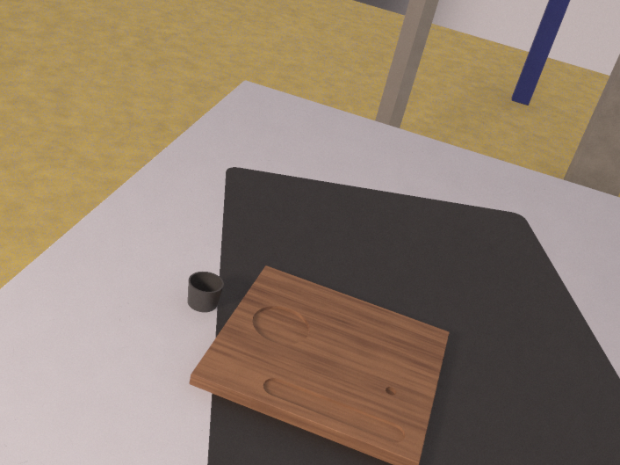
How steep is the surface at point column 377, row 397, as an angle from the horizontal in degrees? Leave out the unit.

0

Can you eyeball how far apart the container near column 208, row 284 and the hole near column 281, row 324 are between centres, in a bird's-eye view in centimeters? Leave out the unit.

7.7

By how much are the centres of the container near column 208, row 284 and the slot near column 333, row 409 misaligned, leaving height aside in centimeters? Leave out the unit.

16.9

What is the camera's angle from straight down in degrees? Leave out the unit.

59

